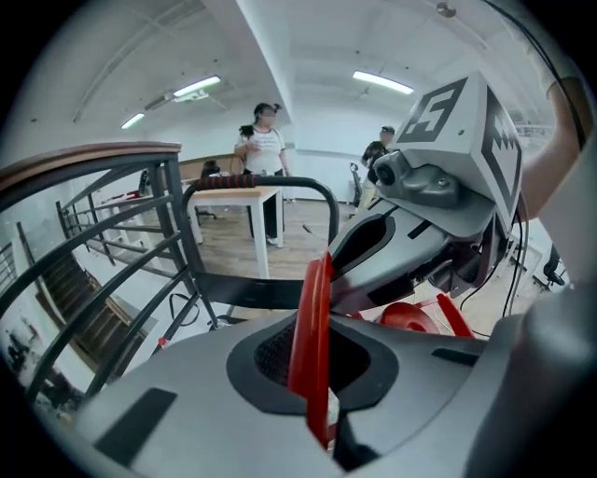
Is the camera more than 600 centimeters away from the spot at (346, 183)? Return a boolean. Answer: False
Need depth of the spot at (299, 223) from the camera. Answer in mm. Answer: 2426 millimeters
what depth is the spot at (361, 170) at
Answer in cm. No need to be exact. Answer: 363 centimeters
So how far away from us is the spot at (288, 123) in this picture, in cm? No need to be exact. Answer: 305 centimeters
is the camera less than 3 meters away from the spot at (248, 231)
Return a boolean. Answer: True
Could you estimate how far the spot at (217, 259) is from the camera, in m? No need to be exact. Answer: 1.42 meters
